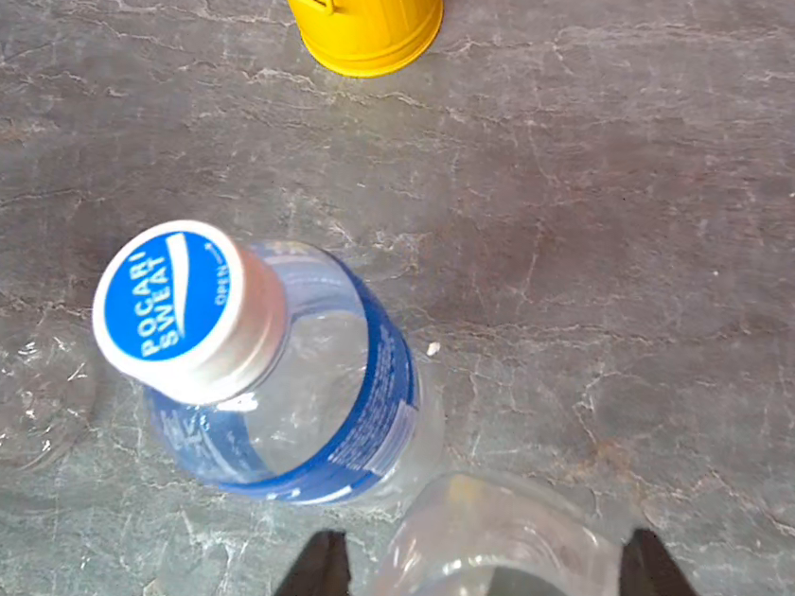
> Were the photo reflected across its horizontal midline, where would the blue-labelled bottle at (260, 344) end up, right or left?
left
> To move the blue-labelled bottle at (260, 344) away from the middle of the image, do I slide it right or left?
left
